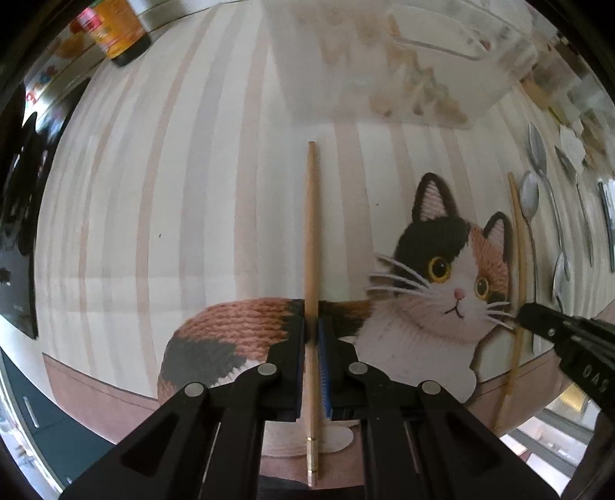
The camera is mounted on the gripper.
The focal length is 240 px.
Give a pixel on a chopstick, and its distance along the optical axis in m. (x=310, y=230), 0.124 m
